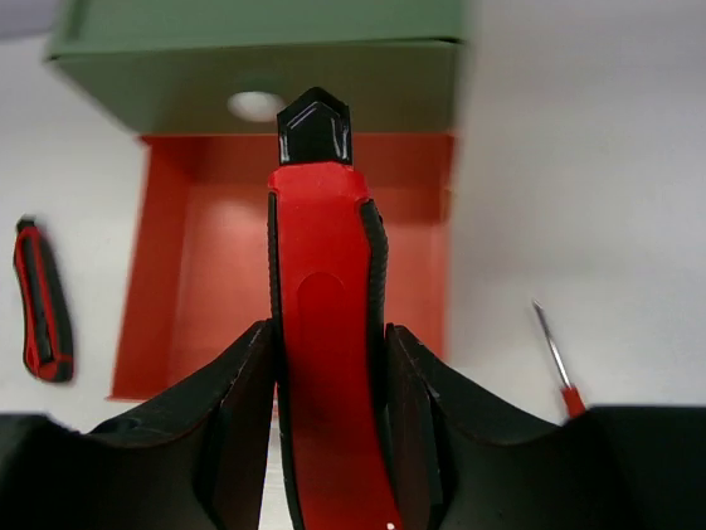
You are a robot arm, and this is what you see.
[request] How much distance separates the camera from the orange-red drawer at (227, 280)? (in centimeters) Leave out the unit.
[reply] 33.0
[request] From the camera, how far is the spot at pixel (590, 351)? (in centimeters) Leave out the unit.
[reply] 35.4
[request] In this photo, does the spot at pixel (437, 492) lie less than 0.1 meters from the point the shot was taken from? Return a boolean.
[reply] True
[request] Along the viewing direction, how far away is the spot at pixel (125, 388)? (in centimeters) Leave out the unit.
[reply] 28.0
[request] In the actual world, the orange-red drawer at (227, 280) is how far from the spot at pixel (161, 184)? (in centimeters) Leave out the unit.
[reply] 7.5
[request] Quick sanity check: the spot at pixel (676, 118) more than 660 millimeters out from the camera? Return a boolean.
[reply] False
